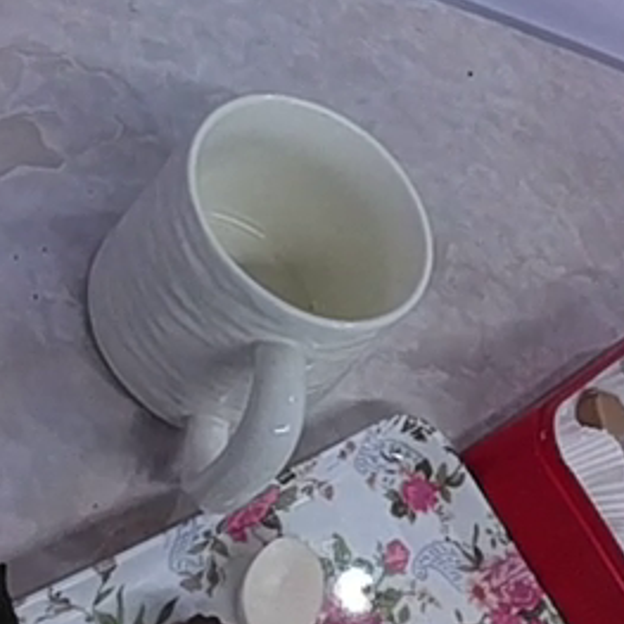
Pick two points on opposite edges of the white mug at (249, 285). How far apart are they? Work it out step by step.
Physical span ≈ 12.2 cm
Edges: (148, 407), (372, 138)
Span in pixels = √((372 - 148)² + (407 - 138)²) = 350 px
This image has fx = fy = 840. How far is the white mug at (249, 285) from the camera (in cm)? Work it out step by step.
Distance from the camera = focal length · physical span / span in pixels = 840 · 12.2 / 350 = 29.3 cm
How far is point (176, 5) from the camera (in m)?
0.414
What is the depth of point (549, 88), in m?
0.591
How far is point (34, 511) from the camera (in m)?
0.238
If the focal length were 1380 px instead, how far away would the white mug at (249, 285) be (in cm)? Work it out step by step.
Distance from the camera = focal length · physical span / span in pixels = 1380 · 12.2 / 350 = 48.1 cm
